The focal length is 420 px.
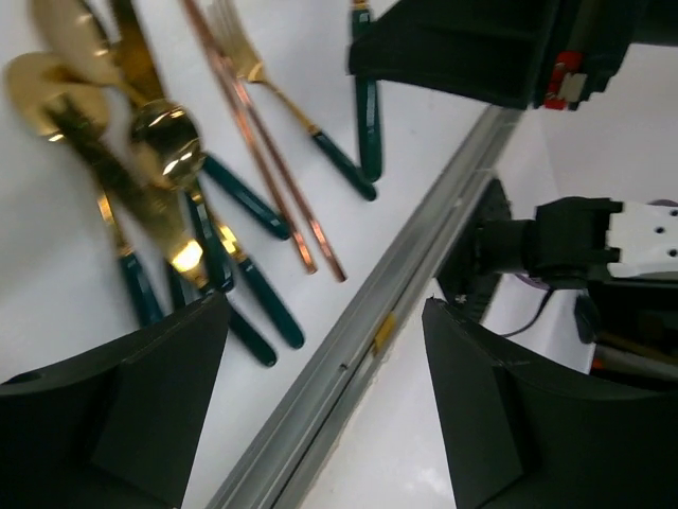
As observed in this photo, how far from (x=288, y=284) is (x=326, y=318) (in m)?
0.049

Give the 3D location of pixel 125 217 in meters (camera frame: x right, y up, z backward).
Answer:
(-0.114, 0.021, -0.220)

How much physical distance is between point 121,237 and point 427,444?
1.184ft

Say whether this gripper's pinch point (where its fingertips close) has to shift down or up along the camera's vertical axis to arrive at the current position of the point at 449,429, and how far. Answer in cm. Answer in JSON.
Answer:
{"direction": "down", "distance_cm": 3.1}

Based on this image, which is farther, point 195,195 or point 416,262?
point 416,262

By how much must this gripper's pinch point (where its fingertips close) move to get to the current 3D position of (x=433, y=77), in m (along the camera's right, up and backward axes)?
(0.045, 0.091, -0.021)

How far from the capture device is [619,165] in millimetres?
638

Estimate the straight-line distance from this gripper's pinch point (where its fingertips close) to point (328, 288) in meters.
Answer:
0.184

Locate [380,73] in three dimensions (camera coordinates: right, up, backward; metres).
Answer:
(0.018, 0.080, -0.179)

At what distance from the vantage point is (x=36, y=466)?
6.0 cm

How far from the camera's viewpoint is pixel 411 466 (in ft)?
1.340

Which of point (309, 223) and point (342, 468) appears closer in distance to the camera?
point (309, 223)

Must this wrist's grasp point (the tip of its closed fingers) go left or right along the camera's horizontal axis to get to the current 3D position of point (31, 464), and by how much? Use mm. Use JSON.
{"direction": "left", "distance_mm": 38}

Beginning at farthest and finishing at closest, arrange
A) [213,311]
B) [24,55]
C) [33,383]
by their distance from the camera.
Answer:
[24,55] > [213,311] > [33,383]

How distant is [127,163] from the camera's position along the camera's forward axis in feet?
0.719

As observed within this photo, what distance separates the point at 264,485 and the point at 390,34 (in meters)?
0.288

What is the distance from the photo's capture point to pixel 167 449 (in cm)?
10.2

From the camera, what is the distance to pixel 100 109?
0.207 m

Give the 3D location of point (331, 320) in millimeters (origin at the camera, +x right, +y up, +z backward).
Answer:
(-7, -50, -336)

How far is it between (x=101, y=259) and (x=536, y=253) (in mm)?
386

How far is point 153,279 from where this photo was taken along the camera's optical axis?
0.231 metres

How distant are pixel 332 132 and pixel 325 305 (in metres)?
0.139

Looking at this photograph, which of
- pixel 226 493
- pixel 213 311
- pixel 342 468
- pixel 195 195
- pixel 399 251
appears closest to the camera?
pixel 213 311

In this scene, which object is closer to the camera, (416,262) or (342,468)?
(342,468)

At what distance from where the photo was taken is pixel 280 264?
29.7 centimetres

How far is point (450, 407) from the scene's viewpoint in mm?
114

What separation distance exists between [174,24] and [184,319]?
0.204 m
